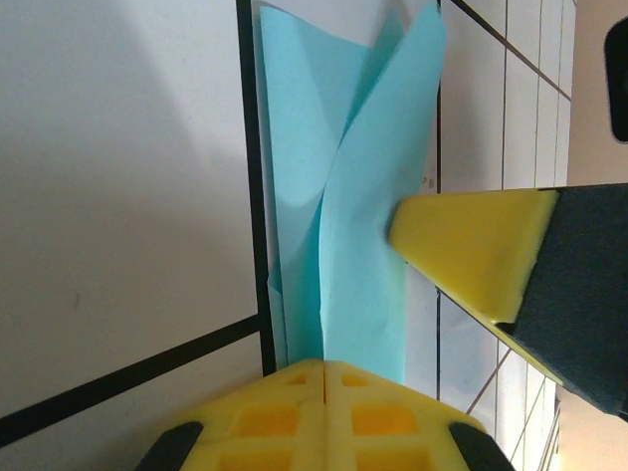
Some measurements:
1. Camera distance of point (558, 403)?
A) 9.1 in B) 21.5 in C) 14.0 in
B)
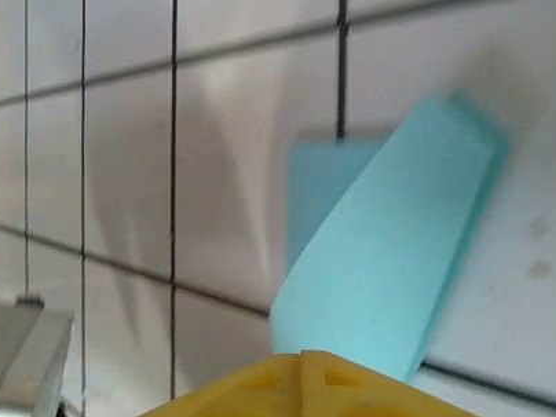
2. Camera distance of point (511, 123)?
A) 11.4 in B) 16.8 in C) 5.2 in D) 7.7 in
C)
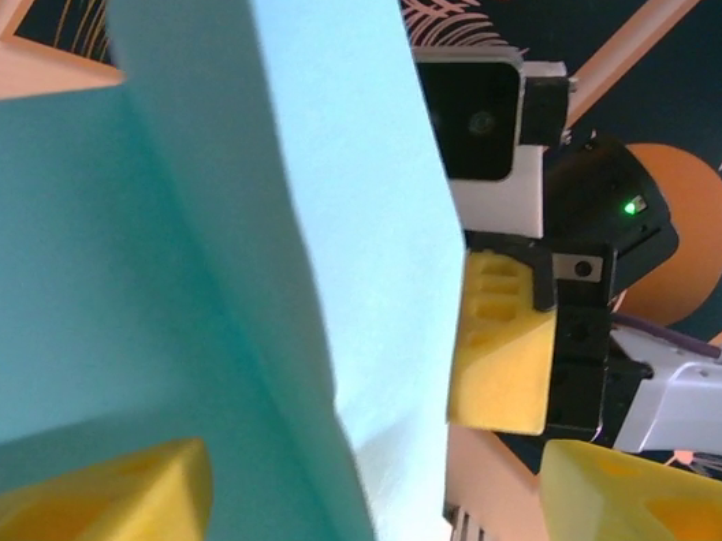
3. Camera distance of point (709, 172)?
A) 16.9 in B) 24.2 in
B)
